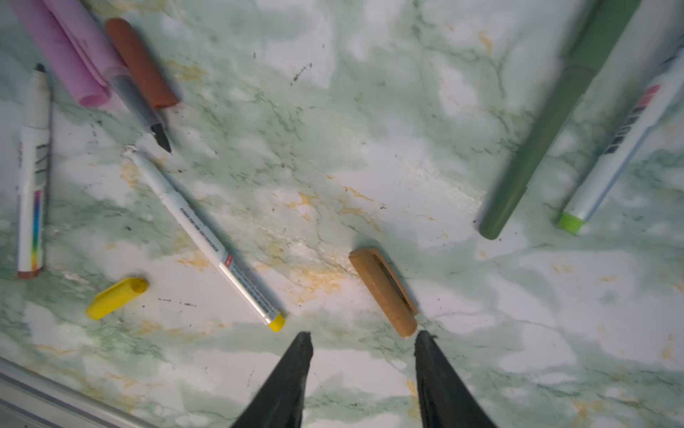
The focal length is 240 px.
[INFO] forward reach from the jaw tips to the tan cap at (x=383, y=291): 4.0 centimetres
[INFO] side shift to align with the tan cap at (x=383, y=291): right 1.4 centimetres
